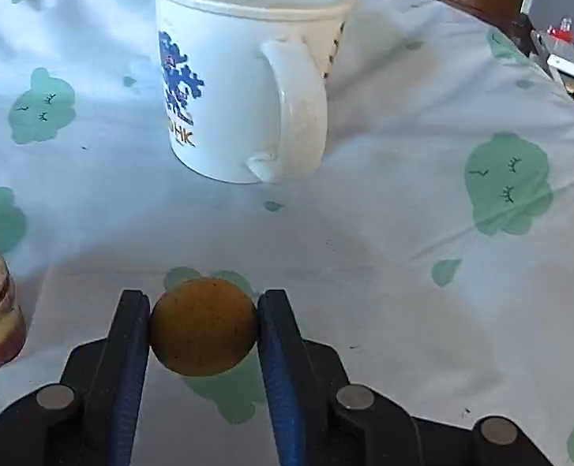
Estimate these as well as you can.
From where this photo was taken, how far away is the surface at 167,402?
151 mm

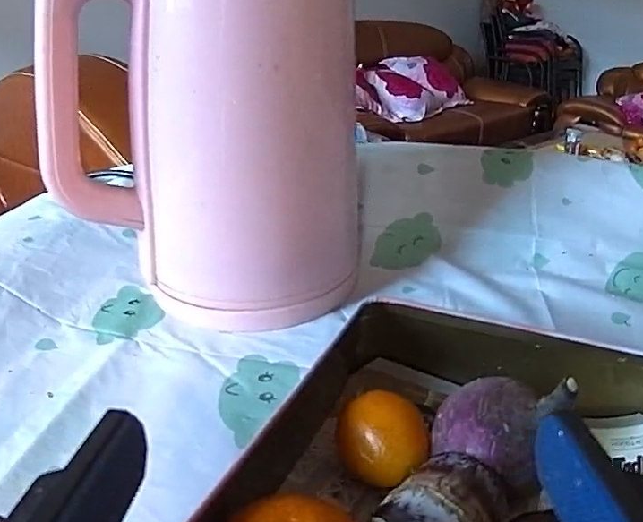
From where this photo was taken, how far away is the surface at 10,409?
232 mm

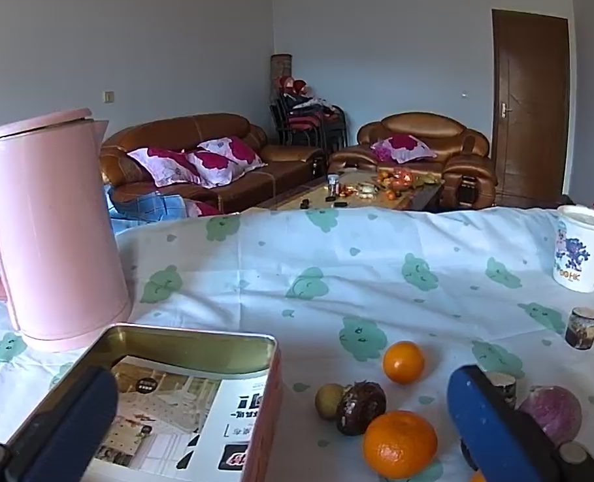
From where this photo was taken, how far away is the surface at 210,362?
312 mm

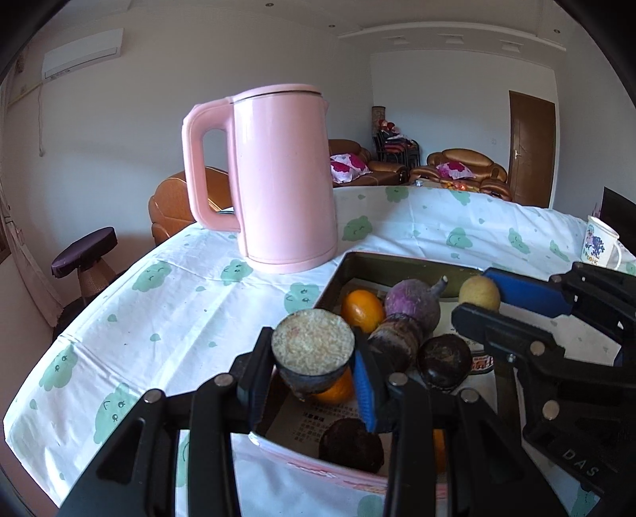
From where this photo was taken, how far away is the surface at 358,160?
2929 mm

